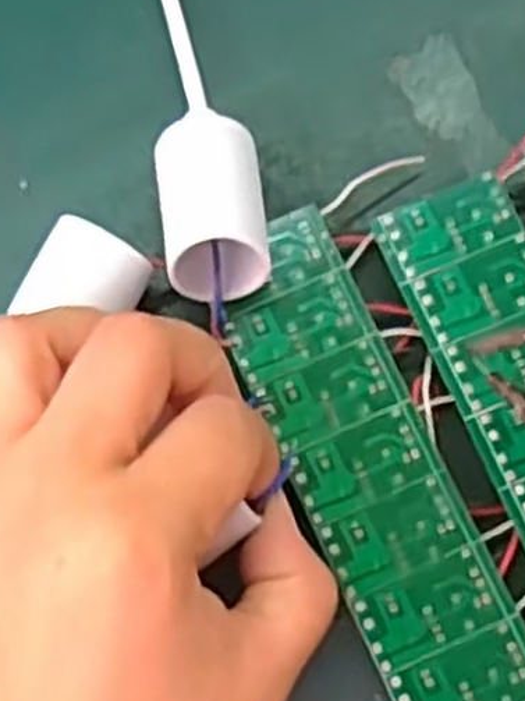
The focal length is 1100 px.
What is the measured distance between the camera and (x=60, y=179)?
32.2 centimetres

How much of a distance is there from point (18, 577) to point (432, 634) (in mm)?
109

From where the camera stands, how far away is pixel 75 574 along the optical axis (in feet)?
0.722

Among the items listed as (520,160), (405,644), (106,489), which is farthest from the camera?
(520,160)

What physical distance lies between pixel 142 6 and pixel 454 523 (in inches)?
6.97

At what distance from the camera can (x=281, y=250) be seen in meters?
0.302

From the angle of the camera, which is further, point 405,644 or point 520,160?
point 520,160

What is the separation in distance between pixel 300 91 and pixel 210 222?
75 mm

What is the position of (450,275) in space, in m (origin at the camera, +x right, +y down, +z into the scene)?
(0.051, -0.020, 0.302)

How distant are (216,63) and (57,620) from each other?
180 millimetres

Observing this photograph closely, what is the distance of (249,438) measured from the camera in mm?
244

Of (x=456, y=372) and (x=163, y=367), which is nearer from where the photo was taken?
(x=163, y=367)

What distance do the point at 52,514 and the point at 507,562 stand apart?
0.125 metres

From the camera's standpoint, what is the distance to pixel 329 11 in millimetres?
338

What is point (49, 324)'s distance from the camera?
0.832 feet

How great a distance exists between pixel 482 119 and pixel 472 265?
5.3 cm

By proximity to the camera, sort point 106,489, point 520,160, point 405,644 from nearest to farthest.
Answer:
point 106,489 < point 405,644 < point 520,160

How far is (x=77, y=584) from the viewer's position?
220 millimetres

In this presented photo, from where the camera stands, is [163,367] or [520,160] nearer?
[163,367]

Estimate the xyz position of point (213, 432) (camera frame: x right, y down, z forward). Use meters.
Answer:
(-0.011, 0.018, 0.238)

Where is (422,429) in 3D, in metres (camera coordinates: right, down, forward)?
(0.042, 0.021, 0.291)

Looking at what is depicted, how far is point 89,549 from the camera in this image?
0.719 ft

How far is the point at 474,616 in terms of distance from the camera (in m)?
0.278
